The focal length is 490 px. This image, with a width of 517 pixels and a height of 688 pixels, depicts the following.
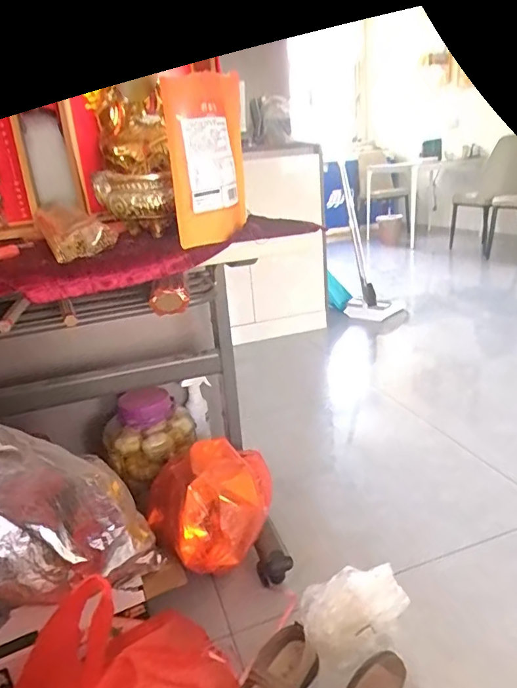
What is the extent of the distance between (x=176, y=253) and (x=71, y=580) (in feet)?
1.561

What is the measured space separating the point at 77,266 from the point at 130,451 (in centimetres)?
53.2

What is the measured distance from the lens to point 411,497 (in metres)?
1.217

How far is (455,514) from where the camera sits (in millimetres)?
1147

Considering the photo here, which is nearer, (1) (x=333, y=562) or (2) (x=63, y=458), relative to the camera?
(2) (x=63, y=458)

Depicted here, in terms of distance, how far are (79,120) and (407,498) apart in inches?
45.26

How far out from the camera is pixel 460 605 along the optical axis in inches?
35.74

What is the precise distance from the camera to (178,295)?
749 mm

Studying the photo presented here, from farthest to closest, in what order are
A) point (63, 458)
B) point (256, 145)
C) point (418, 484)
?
point (256, 145), point (418, 484), point (63, 458)

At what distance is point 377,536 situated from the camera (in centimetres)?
110.1

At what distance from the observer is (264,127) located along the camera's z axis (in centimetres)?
237.8

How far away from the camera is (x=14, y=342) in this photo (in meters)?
0.802

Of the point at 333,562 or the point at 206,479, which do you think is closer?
the point at 206,479

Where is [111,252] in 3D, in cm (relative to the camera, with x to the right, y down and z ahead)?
(-20.3, -12.6, 67.8)

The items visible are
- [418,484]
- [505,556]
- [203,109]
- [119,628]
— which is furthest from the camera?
[418,484]

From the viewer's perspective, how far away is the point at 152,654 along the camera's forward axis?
0.675 m

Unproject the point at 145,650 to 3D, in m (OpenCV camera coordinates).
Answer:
(-0.153, 0.418, 0.670)

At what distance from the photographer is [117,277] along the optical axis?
1.999 feet

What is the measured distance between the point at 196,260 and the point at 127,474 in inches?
24.55

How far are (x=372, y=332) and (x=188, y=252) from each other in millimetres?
1999

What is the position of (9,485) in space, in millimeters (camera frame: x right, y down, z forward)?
(-274, 156, 542)

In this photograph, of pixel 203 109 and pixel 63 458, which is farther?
pixel 203 109

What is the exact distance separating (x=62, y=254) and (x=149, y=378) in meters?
0.462
